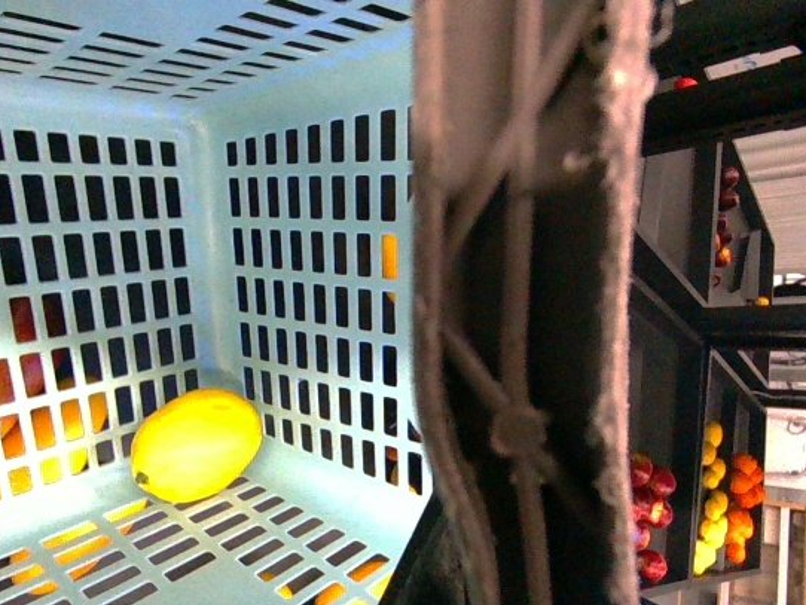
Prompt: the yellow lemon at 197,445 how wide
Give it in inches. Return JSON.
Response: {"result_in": 2.8}

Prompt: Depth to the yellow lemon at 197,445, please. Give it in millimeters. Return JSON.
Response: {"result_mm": 314}

